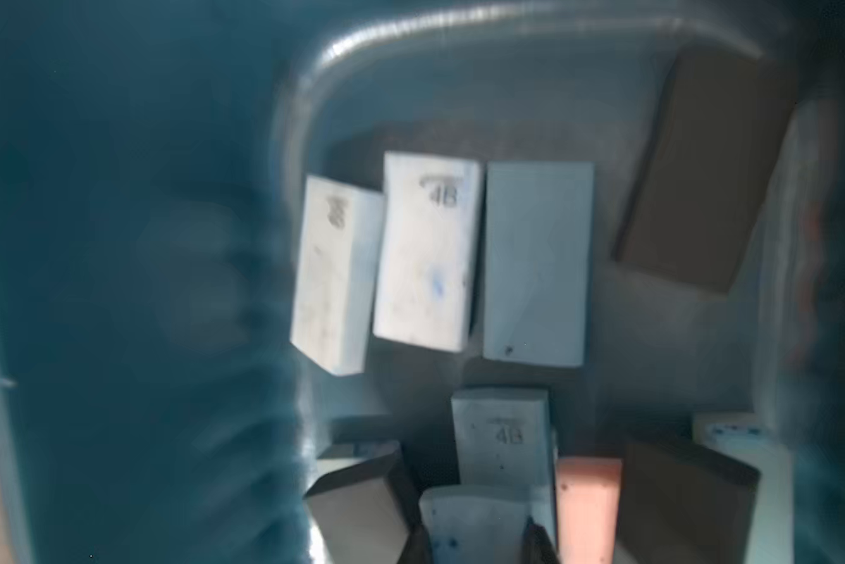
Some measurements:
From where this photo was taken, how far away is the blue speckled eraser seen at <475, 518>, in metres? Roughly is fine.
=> Around 0.09 metres
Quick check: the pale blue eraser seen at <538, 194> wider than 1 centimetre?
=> Yes
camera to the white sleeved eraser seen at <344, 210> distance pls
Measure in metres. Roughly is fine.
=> Around 0.10 metres
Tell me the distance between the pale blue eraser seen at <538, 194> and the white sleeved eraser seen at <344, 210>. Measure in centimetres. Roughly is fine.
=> Around 5 centimetres
